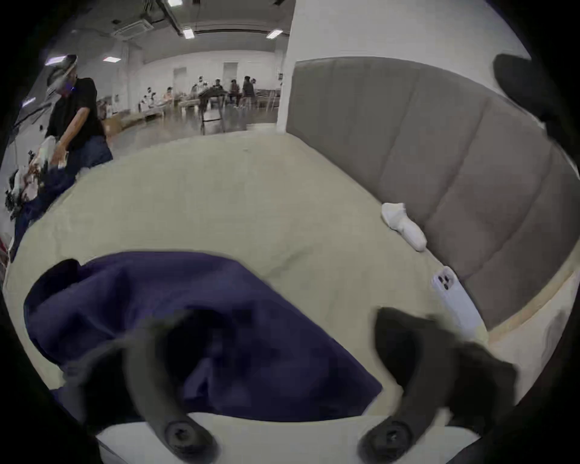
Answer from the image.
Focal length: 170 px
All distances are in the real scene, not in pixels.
> How far is the spot at (363, 342) located from the spot at (258, 185)?
34.9 cm
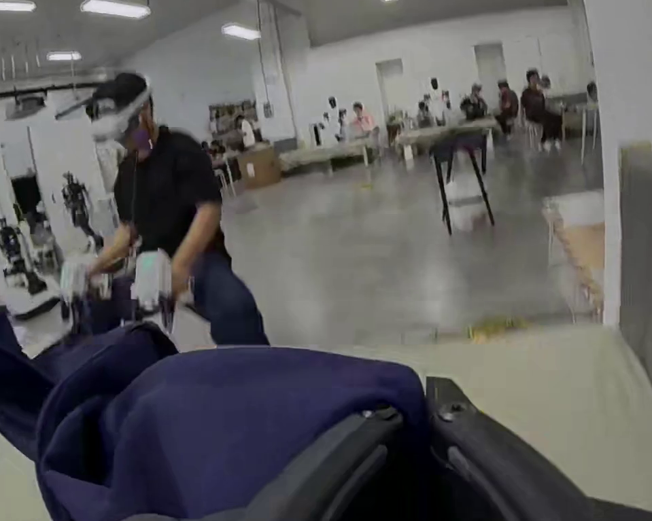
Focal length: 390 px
> How far is the spot at (167, 227) located from the spot at (385, 240)?
189.6 cm
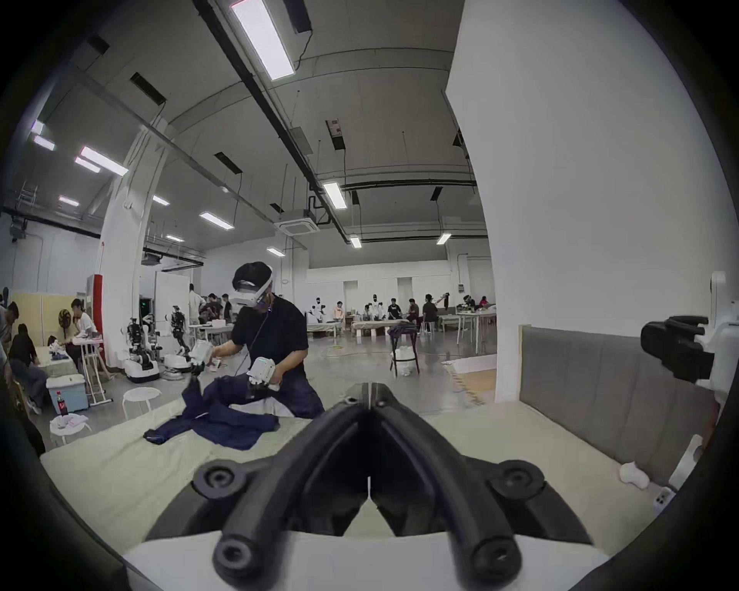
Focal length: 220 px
> How far is the spot at (306, 145) located from the spot at (508, 438)?
641.9 cm
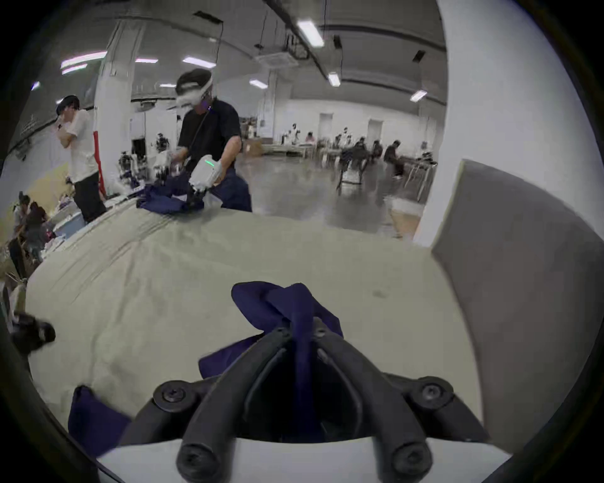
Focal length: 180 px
> How far is the spot at (429, 212) located from the spot at (277, 229)?
88.1 cm
